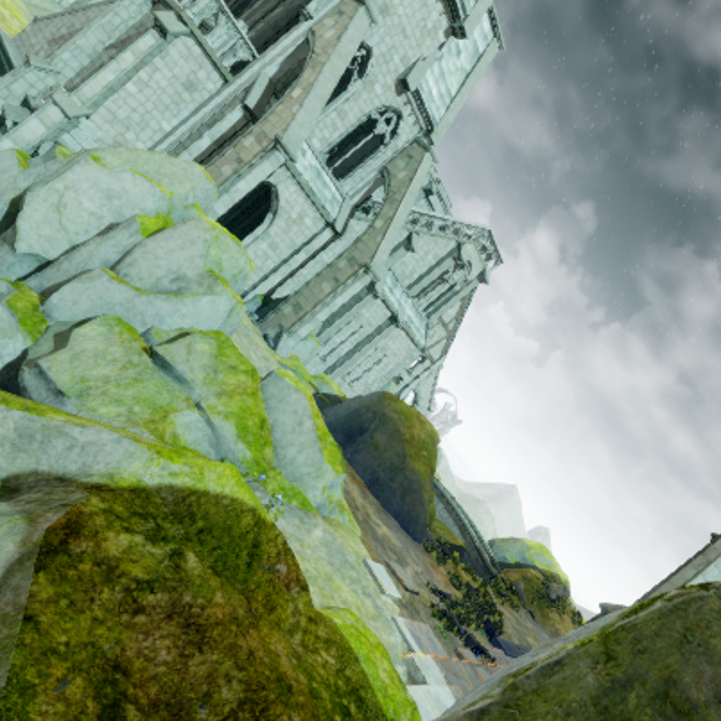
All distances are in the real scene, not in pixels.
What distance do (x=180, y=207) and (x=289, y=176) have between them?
7946 mm

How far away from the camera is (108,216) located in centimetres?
1892

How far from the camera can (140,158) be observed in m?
19.9

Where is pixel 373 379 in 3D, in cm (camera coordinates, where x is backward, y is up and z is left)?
(-3836, -139, -109)

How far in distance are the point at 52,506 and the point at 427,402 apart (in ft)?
156

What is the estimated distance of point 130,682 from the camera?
2966 millimetres

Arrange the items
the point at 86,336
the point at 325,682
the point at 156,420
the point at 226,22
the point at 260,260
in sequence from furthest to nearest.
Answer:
the point at 260,260 > the point at 226,22 > the point at 86,336 > the point at 156,420 > the point at 325,682

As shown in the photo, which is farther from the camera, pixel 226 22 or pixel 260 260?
pixel 260 260

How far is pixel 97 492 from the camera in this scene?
12.8 feet

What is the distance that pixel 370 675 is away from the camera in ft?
14.5

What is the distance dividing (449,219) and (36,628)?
33421mm

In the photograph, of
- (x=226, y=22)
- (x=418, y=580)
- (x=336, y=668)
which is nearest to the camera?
(x=336, y=668)

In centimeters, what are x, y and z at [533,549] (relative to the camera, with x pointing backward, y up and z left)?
(-3972, -1394, -1277)

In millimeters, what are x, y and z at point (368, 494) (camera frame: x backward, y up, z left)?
(-21044, -5021, -383)

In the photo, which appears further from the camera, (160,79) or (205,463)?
(160,79)

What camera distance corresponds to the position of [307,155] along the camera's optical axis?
2688 cm

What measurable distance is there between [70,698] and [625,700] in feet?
7.90

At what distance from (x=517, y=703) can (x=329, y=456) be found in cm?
1334

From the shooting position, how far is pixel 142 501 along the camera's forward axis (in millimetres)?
4006

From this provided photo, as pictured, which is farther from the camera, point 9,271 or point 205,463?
point 9,271

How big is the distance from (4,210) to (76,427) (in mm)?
18100

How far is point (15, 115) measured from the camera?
74.1 feet

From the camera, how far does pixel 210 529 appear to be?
13.6ft
